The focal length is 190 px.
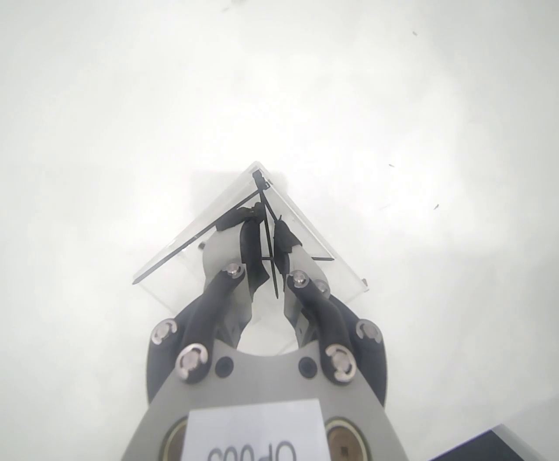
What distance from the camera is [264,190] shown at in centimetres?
13.9

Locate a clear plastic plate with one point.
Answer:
(305,245)

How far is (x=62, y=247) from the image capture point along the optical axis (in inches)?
5.84

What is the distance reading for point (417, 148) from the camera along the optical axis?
0.136 meters

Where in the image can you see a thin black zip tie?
(271,261)

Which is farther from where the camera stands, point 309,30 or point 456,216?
point 456,216

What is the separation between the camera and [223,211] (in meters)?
0.143

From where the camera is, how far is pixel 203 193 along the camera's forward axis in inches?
5.53

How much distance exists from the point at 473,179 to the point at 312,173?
0.117m

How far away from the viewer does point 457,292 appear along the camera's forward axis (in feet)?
0.520

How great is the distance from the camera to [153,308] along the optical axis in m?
0.158

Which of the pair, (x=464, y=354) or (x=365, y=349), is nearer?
(x=365, y=349)

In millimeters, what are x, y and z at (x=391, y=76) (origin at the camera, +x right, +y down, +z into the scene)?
(80, -100, 127)

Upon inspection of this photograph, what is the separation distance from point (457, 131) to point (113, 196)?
0.247 m

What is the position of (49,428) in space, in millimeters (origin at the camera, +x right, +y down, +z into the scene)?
(-206, 187, 182)

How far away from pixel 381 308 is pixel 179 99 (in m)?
0.217

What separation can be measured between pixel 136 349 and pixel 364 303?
196 mm

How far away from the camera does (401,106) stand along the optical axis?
0.131 meters

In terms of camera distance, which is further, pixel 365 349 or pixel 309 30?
pixel 309 30
